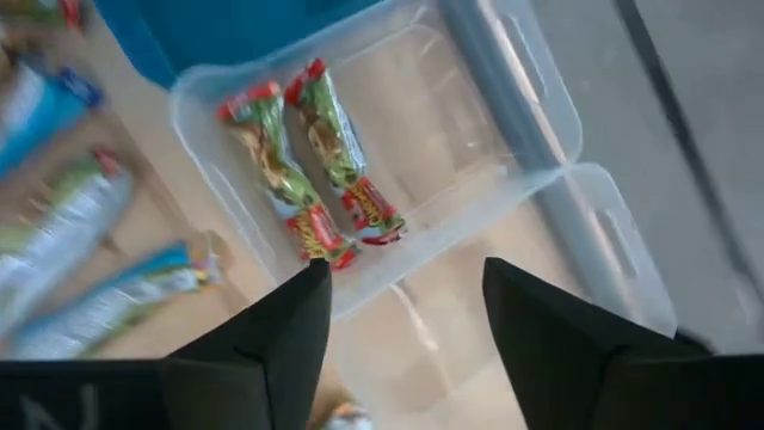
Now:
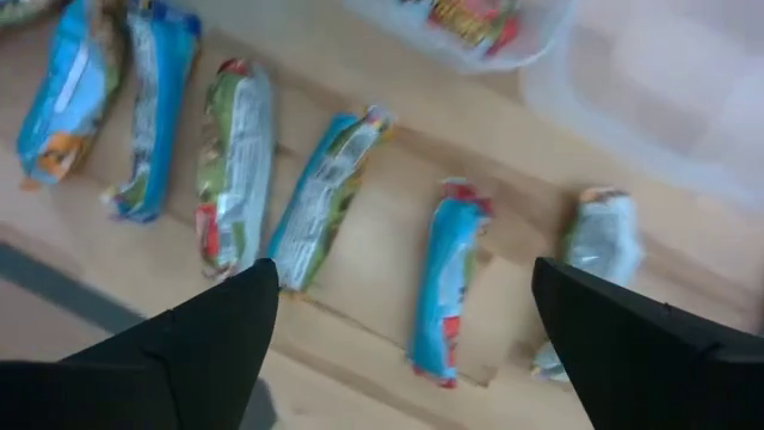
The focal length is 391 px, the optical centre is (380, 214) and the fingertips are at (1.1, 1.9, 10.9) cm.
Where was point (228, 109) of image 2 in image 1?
[73, 192]
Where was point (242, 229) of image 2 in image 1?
[11, 298]
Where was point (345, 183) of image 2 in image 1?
[147, 305]
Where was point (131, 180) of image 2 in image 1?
out of view
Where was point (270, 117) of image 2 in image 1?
[112, 216]
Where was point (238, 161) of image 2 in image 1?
[51, 234]
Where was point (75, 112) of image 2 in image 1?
out of view
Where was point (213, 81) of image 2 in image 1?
[76, 158]
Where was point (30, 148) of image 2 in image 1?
out of view
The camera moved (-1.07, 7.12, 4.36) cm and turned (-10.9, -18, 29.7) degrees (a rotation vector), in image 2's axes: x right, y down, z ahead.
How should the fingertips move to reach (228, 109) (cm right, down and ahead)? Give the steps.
Match in image 1: (73, 192)
Lens distortion: small
Without the rotation = (73, 192) rotated by (10.9, 18, -29.7) degrees = (240, 231)
Disparity in y = 231 - 109 = 122 px
Pixels from centre = 231 - 214 = 17 px
Depth = (focal length × move down - pixels from centre × move ahead) / disparity = (391 × 7.12 - 17 × 4.36) / 122 = (2783.92 - 74.12) / 122 = 2709.8 / 122 = 22.2 cm
Right of the camera = (x - centre x) × depth / focal length = (228 - 380) × 22.2 / 391 = -8.6 cm
Down from the camera = (y - centre y) × depth / focal length = (109 - 214) × 22.2 / 391 = -6.0 cm
Offset = (right, down, depth) - fingertips = (-8.6, -6.0, 22.2) - (1.1, 1.9, 10.9) = (-9.7, -7.9, 11.3) cm
Between the fingers? no
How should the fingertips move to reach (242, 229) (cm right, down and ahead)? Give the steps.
Match in image 1: (11, 298)
Lens distortion: small
Without the rotation = (11, 298) rotated by (10.9, 18, -29.7) degrees = (251, 323)
Disparity in y = 323 - 229 = 94 px
Pixels from centre = 323 - 214 = 109 px
Depth = (focal length × move down - pixels from centre × move ahead) / disparity = (391 × 7.12 - 109 × 4.36) / 94 = (2783.92 - 475.24) / 94 = 2308.68 / 94 = 24.6 cm
Right of the camera = (x - centre x) × depth / focal length = (242 - 380) × 24.6 / 391 = -8.7 cm
Down from the camera = (y - centre y) × depth / focal length = (229 - 214) × 24.6 / 391 = 0.9 cm
Offset = (right, down, depth) - fingertips = (-8.7, 0.9, 24.6) - (1.1, 1.9, 10.9) = (-9.8, -1.0, 13.7) cm
Between the fingers? no
